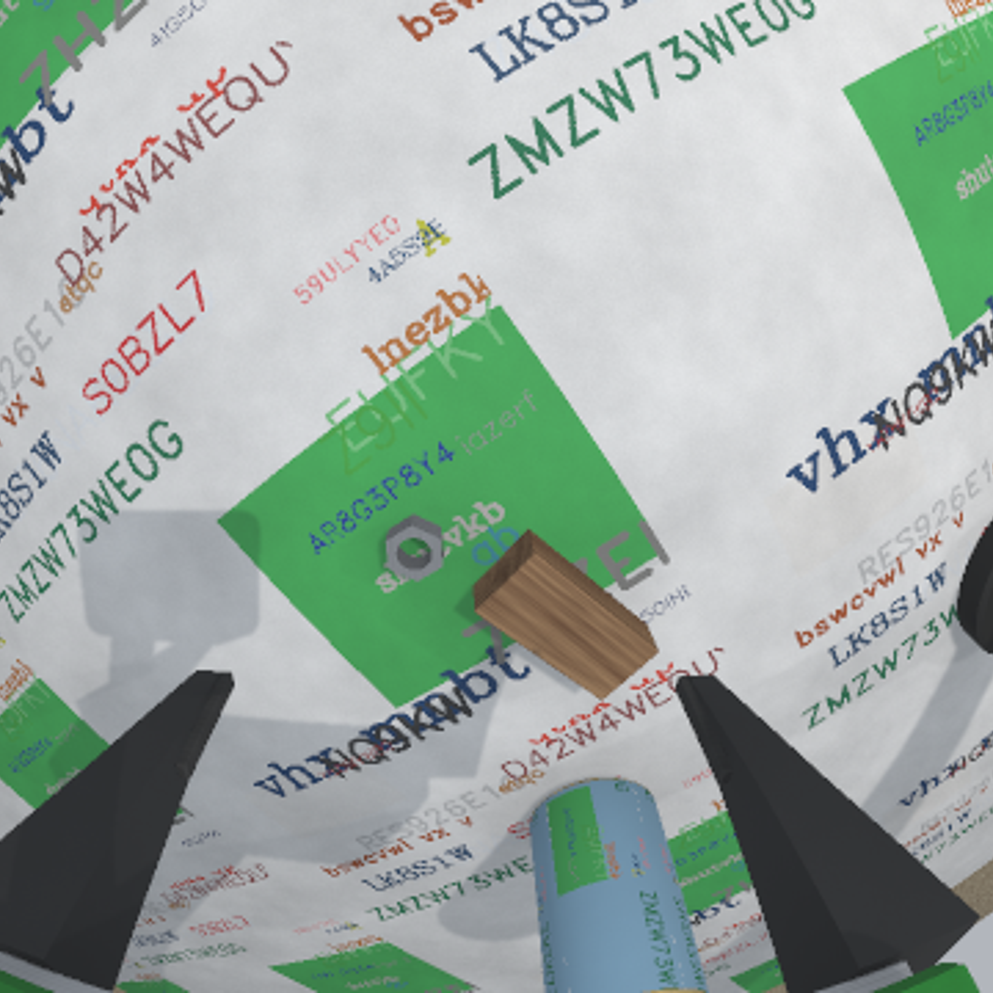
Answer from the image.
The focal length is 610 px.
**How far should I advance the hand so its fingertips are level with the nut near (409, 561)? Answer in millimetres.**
92 mm.

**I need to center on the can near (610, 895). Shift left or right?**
Right.

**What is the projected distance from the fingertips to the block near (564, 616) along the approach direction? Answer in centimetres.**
7.7 cm.

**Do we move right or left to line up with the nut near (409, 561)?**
Left.

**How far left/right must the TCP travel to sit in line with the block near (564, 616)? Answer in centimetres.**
3.8 cm right.

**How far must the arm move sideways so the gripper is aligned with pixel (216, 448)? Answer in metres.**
0.087 m left.

